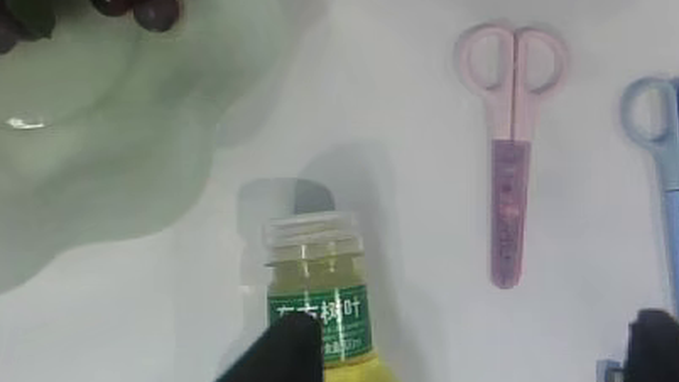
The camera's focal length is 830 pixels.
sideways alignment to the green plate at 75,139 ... 6.7 in left
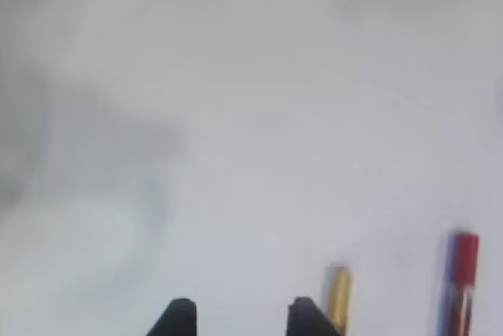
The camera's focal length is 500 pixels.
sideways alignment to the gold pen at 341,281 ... 2.4 in right
